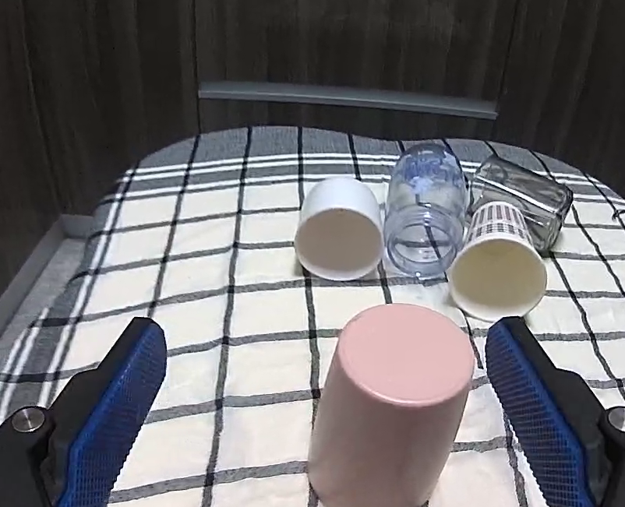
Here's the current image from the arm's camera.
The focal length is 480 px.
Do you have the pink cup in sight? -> Yes.
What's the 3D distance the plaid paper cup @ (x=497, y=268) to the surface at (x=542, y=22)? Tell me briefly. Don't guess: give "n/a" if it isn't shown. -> approx 67.3 centimeters
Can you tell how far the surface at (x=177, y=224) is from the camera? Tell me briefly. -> Approximately 43.0 centimeters.
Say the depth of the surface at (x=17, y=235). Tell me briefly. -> 90.3 centimeters.
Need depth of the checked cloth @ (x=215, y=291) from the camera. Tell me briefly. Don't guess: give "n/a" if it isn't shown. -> I'd estimate 36.5 centimeters.
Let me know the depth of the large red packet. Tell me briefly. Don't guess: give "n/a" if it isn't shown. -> n/a
